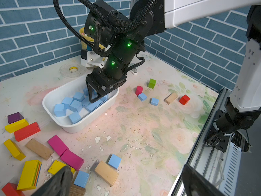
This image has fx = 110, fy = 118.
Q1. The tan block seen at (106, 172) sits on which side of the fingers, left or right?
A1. For the tan block seen at (106, 172), it's left.

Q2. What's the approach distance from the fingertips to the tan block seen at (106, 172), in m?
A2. 0.12 m in the pointing direction.

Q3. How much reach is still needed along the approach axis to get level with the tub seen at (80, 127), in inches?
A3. Around 9 in to go.

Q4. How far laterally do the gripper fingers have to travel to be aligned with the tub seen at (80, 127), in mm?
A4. 143 mm left, roughly.

